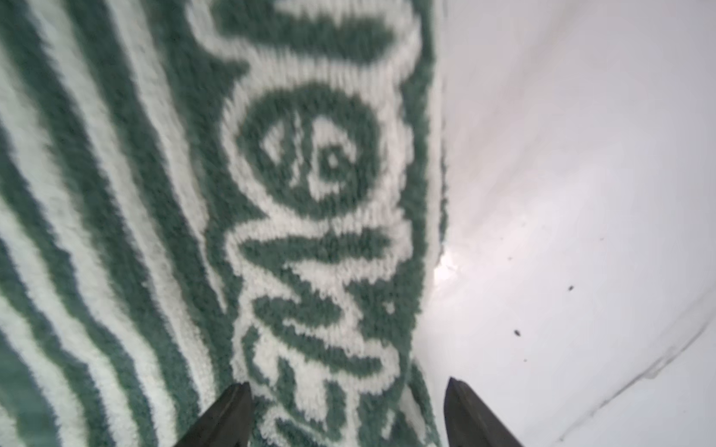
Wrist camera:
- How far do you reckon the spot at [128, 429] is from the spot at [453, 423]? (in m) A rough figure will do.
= 0.13
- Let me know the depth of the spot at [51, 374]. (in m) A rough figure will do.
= 0.11
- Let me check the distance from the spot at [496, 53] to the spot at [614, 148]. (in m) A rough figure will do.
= 0.05
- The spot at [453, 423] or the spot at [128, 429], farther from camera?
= spot at [128, 429]
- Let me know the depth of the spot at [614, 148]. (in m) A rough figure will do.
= 0.10
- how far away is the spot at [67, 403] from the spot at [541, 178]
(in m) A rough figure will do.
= 0.20
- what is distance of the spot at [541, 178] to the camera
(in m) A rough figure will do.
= 0.10
